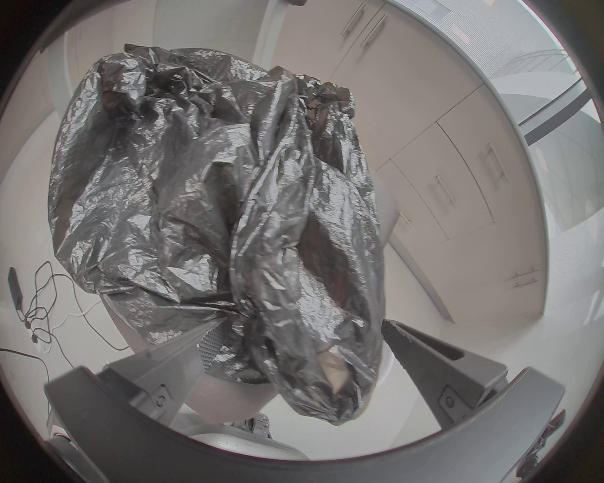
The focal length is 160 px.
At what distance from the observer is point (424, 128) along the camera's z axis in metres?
0.389

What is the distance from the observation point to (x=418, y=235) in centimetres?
68.0

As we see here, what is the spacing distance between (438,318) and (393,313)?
60.8 centimetres

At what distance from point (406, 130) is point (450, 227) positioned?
0.439 metres

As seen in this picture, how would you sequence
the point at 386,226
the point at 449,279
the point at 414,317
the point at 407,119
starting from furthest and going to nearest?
the point at 414,317, the point at 449,279, the point at 407,119, the point at 386,226

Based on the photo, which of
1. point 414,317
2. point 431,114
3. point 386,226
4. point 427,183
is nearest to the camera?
point 386,226

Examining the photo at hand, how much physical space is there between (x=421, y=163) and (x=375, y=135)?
200mm

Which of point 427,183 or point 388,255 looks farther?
point 388,255

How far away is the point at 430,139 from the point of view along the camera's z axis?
15.79 inches

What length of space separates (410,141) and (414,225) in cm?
37.5

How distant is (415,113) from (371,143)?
0.202 m

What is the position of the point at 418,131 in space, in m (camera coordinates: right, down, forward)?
(0.393, -0.374, 0.411)

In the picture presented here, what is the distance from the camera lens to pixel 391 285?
0.804 m

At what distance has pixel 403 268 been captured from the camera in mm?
890

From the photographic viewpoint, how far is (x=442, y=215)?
1.775 feet

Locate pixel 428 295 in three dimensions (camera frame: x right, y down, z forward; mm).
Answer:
(896, 378, 938)

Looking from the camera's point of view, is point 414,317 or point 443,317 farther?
point 443,317

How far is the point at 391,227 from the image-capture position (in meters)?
0.234

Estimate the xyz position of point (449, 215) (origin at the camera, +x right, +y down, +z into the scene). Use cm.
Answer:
(60.4, -10.7, 51.9)

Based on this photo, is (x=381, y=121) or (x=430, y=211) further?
(x=430, y=211)

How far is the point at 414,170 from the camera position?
20.17 inches

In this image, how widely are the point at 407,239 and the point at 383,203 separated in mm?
659

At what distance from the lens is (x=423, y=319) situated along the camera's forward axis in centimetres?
85.3
